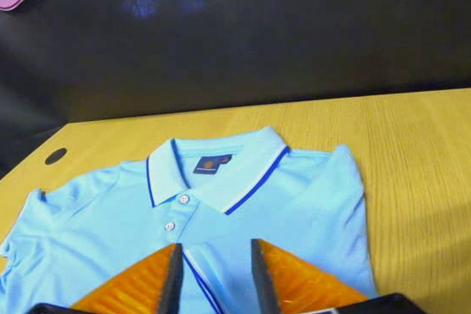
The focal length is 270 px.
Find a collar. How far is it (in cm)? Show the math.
Pixel: (260, 147)
Opposite edges: (147, 182), (275, 166)
Size in the image = √((275 - 147)² + (182 - 166)²) = 129 px
True size ≈ 14.6 cm
Depth = focal length · true size / size in the image = 270 · 14.6 / 129 = 30.6 cm
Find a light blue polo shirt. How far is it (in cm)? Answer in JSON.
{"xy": [279, 195], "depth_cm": 24.5}
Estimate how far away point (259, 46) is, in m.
0.35
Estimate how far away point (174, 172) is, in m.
0.31
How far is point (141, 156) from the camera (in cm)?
38.2
